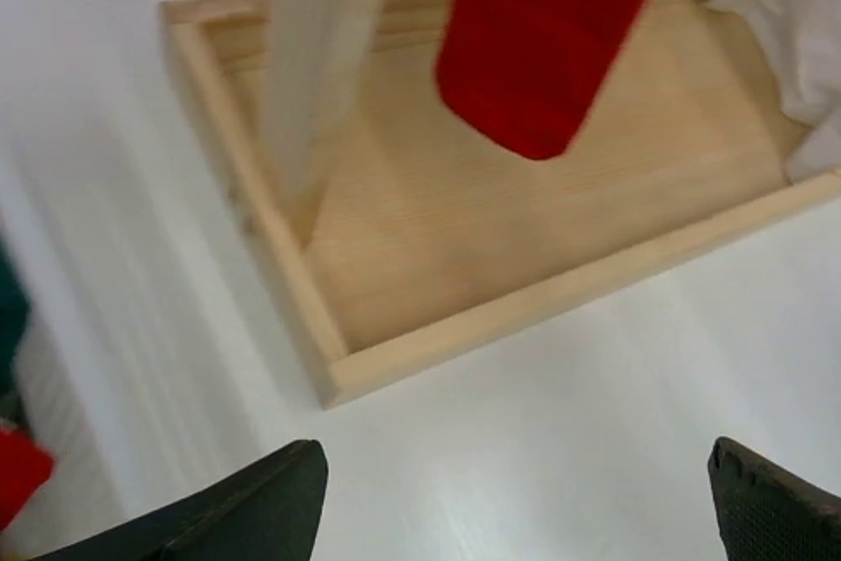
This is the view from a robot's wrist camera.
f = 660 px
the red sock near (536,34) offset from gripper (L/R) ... 0.01 m to the right
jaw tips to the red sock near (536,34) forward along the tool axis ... 0.21 m
